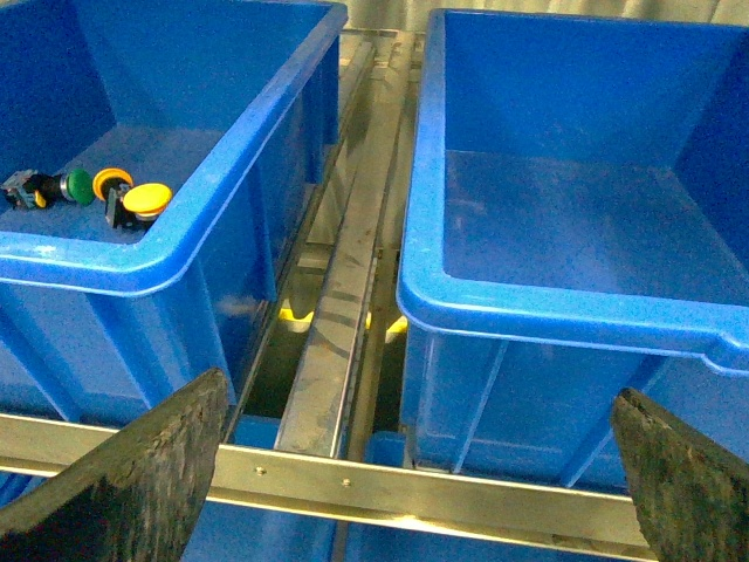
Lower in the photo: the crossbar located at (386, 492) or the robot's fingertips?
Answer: the crossbar located at (386, 492)
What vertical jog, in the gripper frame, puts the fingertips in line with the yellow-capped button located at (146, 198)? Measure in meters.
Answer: 0.083 m down
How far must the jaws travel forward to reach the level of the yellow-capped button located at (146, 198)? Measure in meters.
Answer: 0.365 m
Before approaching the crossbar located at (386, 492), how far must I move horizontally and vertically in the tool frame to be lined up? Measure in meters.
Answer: 0.001 m left / 0.177 m down
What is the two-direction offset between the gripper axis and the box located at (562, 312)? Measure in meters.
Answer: 0.062 m right / 0.026 m down
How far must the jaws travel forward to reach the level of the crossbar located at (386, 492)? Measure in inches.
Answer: 4.1 in
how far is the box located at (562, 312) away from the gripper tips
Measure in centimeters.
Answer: 9.7 cm
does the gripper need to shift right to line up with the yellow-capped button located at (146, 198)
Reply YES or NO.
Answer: NO
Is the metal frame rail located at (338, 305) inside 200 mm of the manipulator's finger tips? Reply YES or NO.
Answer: NO
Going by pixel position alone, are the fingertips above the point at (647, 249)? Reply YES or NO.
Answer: NO
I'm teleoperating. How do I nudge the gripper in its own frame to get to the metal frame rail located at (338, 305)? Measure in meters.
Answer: 0.037 m left / 0.130 m down / 0.242 m forward
